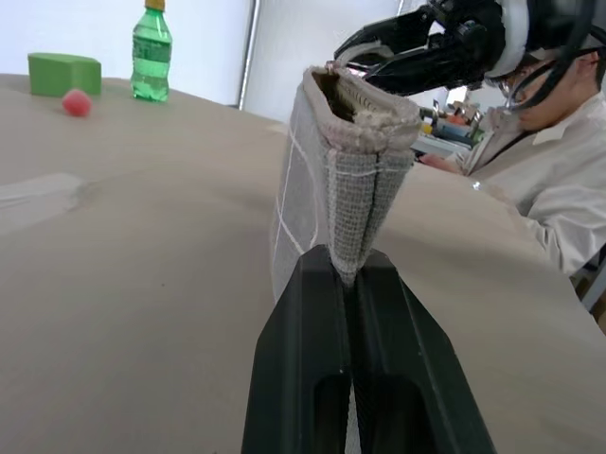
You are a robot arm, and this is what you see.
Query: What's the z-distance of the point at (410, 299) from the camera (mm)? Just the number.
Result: 70
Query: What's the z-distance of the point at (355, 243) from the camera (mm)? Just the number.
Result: 71
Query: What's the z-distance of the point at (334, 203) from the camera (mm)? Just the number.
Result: 69
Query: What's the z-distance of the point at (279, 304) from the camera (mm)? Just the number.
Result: 71
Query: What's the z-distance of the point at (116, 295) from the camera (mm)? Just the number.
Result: 185
